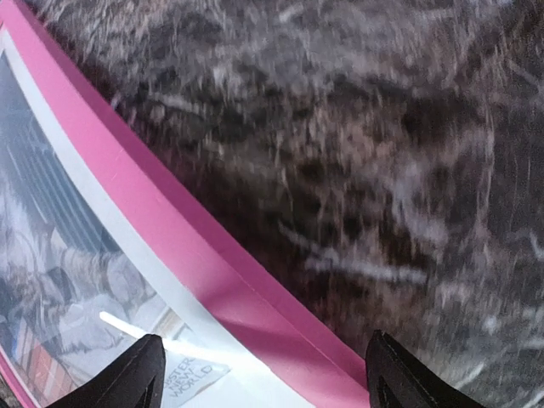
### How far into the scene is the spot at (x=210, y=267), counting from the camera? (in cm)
9.6 centimetres.

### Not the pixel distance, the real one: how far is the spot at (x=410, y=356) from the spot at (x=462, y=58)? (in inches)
4.2 inches.

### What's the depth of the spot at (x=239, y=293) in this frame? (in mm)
93 millimetres.

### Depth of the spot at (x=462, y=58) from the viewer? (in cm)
8.4 centimetres.

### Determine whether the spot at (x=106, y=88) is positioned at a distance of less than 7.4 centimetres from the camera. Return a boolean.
False

